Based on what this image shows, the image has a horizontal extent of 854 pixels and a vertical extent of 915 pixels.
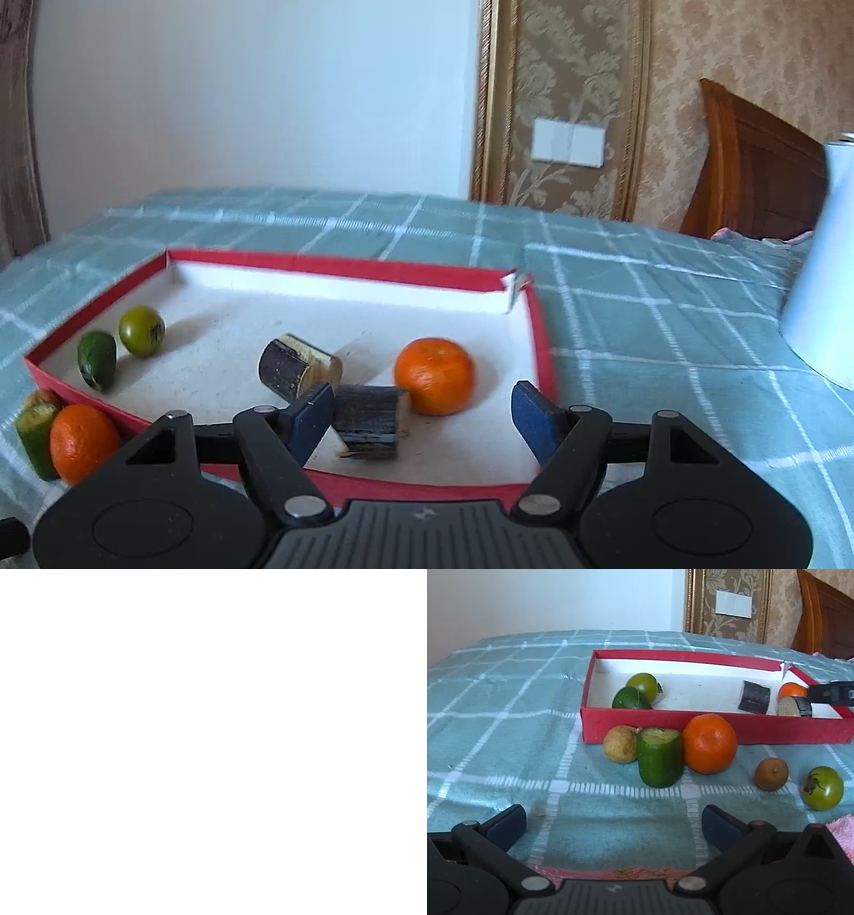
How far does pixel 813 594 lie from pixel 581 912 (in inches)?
54.70

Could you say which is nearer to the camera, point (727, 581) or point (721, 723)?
point (721, 723)

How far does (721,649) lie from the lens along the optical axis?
0.564 metres

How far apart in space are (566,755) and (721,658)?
0.931ft

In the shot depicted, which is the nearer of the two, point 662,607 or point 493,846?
point 493,846

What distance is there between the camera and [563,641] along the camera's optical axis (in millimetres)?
520

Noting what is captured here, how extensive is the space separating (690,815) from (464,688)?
339 mm

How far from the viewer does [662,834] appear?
0.149m

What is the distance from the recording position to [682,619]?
856 millimetres

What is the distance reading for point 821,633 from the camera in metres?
0.967

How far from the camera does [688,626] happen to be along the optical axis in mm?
860

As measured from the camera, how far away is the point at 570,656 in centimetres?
44.3

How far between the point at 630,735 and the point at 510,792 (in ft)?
0.310

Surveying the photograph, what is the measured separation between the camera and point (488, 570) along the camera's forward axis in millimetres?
633

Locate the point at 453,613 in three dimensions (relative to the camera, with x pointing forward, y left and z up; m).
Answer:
(0.663, 0.619, 0.443)

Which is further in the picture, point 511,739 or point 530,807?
point 511,739

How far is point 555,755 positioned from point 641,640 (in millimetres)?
436

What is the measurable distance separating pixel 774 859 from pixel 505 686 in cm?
35.3

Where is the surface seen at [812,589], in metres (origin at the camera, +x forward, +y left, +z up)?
(0.896, -0.814, 0.692)

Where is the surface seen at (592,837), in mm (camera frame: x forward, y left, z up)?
(143, 26, -55)

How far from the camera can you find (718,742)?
0.591 ft

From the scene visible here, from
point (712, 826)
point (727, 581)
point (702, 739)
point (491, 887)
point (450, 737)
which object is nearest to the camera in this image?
point (491, 887)

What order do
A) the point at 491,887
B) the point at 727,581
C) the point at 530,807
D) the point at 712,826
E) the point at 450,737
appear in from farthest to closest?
the point at 727,581
the point at 450,737
the point at 530,807
the point at 712,826
the point at 491,887
